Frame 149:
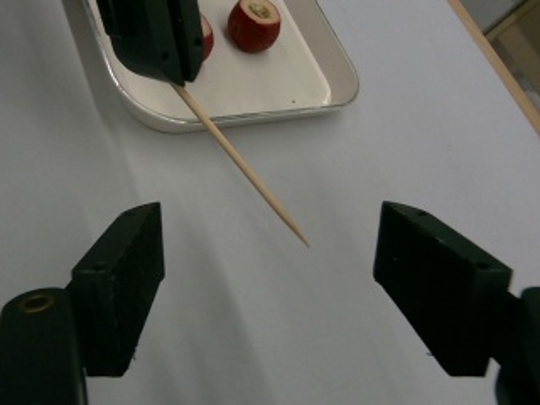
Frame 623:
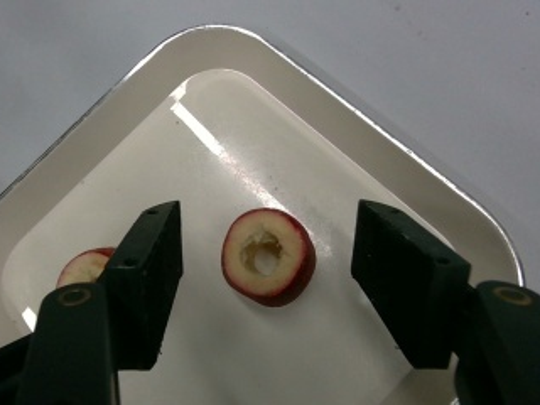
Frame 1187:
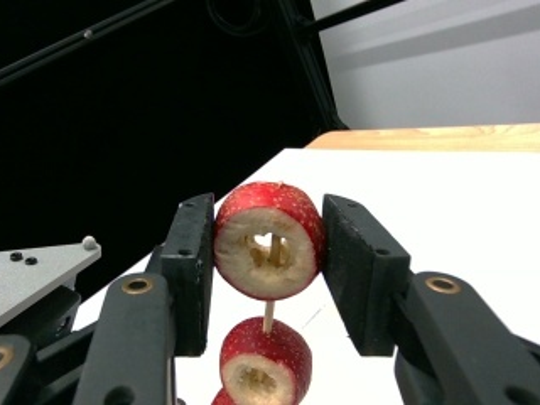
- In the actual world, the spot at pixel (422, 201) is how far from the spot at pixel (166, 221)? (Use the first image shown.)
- 16.5 centimetres
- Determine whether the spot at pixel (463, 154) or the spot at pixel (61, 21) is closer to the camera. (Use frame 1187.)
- The spot at pixel (463, 154)
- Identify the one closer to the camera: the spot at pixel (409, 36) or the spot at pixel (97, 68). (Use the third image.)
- The spot at pixel (97, 68)
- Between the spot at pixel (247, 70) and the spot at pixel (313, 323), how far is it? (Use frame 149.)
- 14.1 centimetres
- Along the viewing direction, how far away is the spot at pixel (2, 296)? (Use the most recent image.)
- 11.7 centimetres
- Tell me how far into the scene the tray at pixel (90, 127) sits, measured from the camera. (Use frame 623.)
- 13.5 centimetres
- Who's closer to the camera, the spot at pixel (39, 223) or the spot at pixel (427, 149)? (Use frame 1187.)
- The spot at pixel (427, 149)
